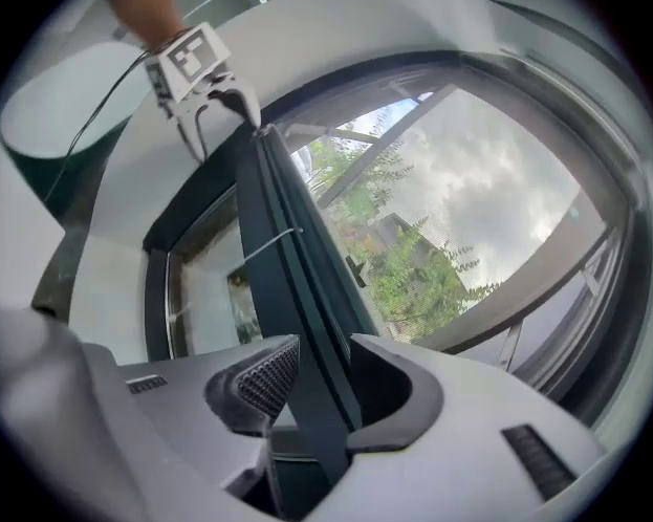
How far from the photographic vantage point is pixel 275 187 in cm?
21.9

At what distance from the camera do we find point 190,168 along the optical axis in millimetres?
327

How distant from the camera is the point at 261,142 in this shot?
29.3 centimetres

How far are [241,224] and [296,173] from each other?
12.0 cm

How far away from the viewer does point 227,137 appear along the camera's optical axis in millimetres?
312

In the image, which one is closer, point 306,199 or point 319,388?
point 319,388

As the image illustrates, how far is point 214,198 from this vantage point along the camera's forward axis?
445 millimetres

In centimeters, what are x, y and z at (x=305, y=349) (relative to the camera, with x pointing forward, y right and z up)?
(14.7, -2.1, -8.9)

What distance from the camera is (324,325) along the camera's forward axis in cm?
14.1

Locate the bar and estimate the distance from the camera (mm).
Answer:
(295,297), 167 mm

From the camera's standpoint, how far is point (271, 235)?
0.20 m

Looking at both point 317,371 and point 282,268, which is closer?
point 317,371

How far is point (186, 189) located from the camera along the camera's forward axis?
1.210 feet

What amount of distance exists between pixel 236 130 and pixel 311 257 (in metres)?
0.42

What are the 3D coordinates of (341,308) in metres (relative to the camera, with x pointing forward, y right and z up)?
(0.145, 0.014, -0.045)

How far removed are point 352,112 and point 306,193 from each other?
387 mm

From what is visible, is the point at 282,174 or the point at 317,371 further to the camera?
the point at 282,174

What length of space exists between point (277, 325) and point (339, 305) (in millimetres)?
76
